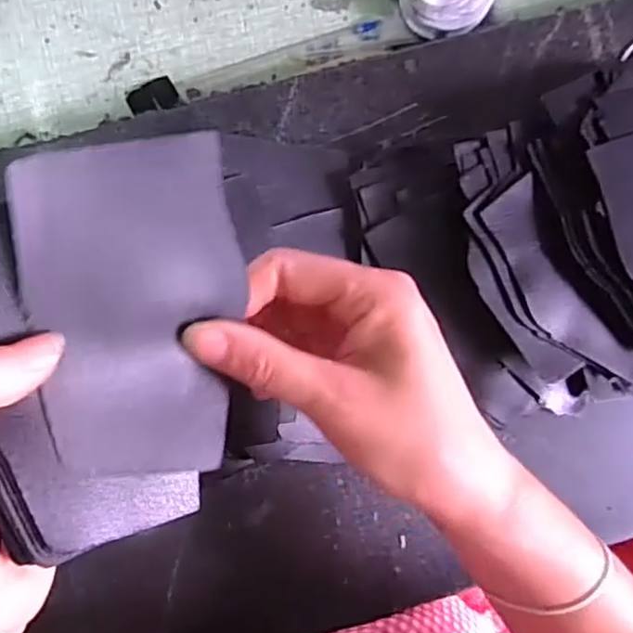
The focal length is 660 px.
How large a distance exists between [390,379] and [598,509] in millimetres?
233

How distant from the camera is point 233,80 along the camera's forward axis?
382 millimetres

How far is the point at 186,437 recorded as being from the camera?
23.6 cm

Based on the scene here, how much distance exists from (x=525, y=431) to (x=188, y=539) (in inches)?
7.78

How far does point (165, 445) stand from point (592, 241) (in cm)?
23.2

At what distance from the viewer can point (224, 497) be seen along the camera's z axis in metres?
0.349

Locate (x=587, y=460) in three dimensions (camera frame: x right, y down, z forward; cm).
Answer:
(15.2, 8.4, 40.4)

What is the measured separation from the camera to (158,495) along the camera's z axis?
228 millimetres

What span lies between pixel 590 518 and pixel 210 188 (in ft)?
1.017

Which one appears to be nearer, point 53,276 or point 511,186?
point 53,276

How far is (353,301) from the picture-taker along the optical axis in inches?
9.45

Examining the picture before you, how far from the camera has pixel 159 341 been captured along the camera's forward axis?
229 millimetres

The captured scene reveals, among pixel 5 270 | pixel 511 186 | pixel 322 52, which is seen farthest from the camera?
pixel 322 52

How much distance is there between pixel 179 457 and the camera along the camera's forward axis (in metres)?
0.235

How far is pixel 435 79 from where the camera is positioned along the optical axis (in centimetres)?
38.1

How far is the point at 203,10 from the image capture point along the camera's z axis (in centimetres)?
37.9

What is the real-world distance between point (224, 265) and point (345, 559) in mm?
210

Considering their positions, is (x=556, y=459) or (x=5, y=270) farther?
(x=556, y=459)

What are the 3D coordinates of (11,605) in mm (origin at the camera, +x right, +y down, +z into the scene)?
(-100, 94, 203)

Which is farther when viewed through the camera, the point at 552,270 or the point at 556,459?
the point at 556,459

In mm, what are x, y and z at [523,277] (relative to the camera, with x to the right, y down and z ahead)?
(98, -19, 340)

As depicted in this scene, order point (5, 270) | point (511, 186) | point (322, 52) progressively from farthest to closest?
point (322, 52) > point (511, 186) > point (5, 270)
